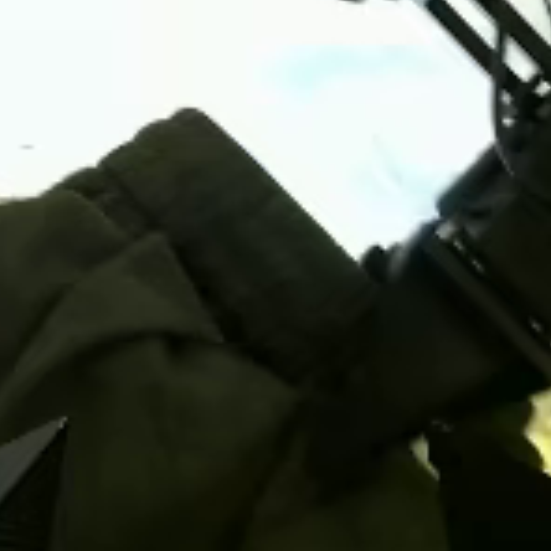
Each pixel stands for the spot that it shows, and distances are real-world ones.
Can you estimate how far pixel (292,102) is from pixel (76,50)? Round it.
5 in
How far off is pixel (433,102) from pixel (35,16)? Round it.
9 in
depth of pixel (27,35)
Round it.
17 in
